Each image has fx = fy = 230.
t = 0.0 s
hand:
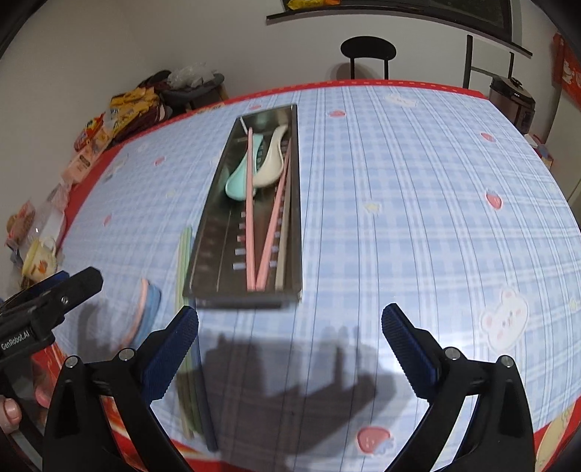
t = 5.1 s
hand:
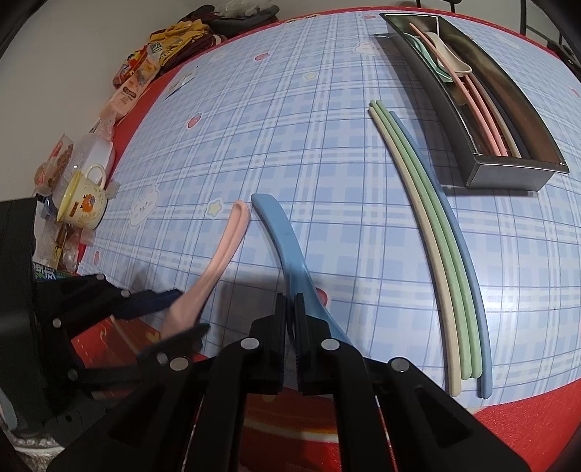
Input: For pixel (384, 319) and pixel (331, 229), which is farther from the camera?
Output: pixel (331, 229)
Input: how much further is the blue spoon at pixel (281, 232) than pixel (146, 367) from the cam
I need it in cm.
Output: 5.9
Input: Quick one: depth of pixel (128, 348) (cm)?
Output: 18.8
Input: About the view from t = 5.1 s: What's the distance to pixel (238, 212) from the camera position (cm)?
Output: 17.7
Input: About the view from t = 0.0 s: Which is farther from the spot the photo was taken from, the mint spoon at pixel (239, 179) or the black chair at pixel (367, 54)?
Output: black chair
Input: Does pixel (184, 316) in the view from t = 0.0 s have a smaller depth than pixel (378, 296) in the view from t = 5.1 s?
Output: yes
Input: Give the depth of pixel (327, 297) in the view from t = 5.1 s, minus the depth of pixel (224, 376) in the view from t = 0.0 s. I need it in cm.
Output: -2.2
